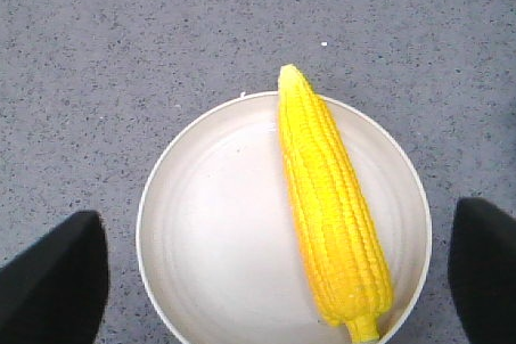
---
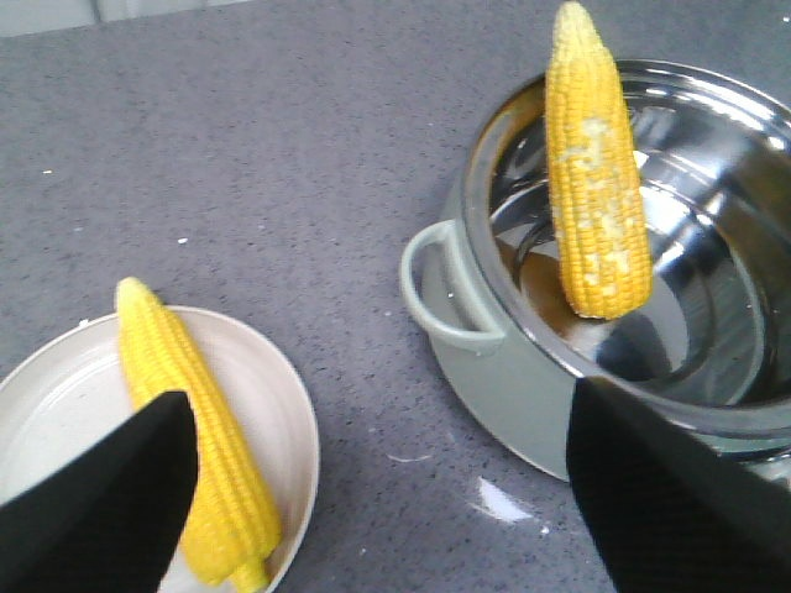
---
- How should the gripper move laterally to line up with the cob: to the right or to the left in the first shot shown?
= right
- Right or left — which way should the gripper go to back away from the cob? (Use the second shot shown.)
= left
